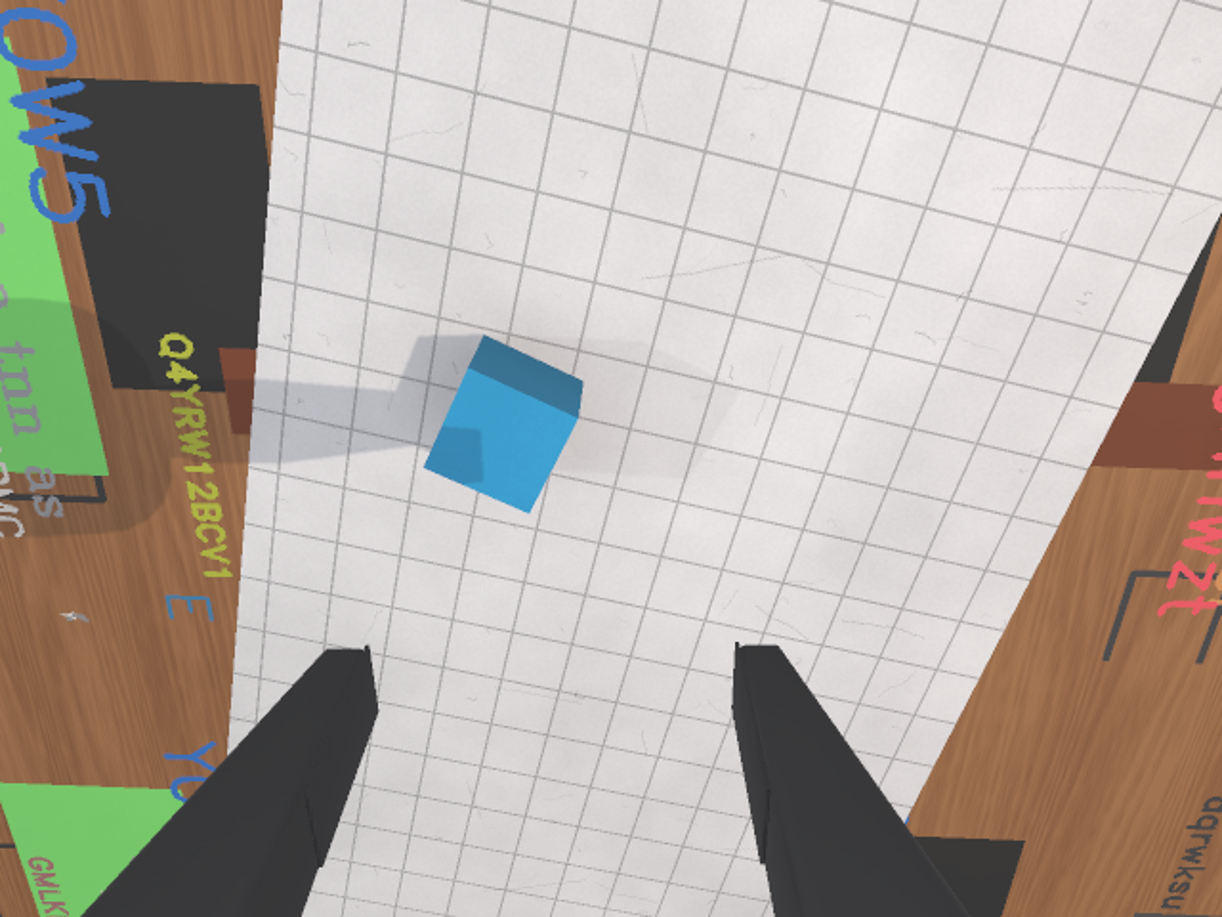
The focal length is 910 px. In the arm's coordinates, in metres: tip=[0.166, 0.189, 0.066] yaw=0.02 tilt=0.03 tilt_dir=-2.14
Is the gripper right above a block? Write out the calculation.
Block: at (506, 425)
Spot straight below the gripper: (586, 404)
Error right in the image ≈ -0.018 m
Error up in the image ≈ 0.004 m
Image right, in the arm's axes = (cos(yaw), sin(yaw)) = (cos(0.02), sin(0.02)) = (1.000, 0.020)
Image up, in the arm's axes = (-sin(yaw), cos(yaw)) = (-0.020, 1.000)
Move = error right × image right + error up × image up = -0.018 × (1.000, 0.020) + 0.004 × (-0.020, 1.000) = (-0.018, 0.004) m
New position = tip + move = (0.166, 0.189) + (-0.018, 0.004) = (0.148, 0.193) m
Length of the move = √((-0.018)² + 0.004²) = 0.018 m
Lined up (within 0.02 m)? 0.018 < 0.02, so yes
